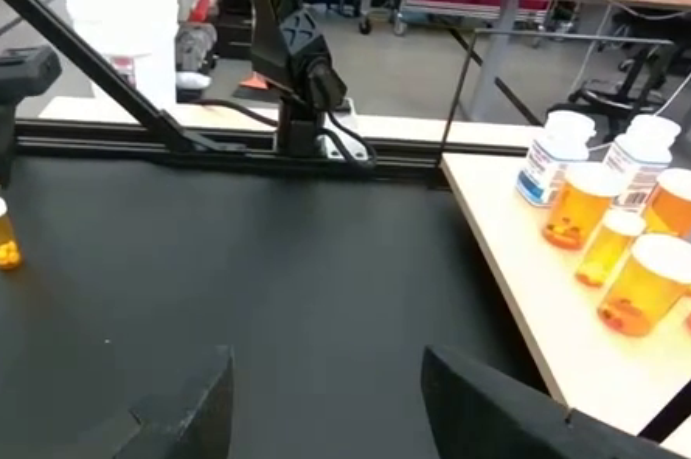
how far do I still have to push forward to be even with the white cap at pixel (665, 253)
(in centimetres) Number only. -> 23.3
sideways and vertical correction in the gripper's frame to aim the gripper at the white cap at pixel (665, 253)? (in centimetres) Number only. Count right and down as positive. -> (+25.7, +4.9)
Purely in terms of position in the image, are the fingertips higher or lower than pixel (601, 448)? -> higher
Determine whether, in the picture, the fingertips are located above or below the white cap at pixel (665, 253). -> below
